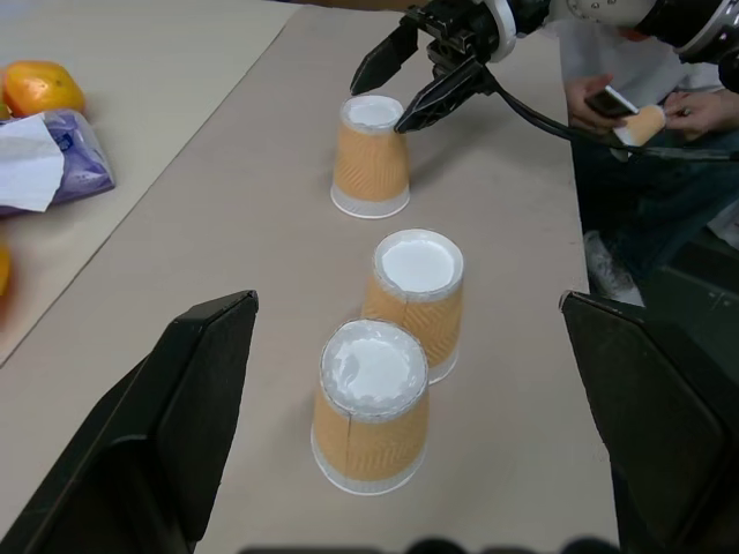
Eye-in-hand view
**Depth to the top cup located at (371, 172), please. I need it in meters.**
0.374 meters

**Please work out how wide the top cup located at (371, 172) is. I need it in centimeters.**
5.8 centimeters

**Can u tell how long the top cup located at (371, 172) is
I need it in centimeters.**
10.1 centimeters

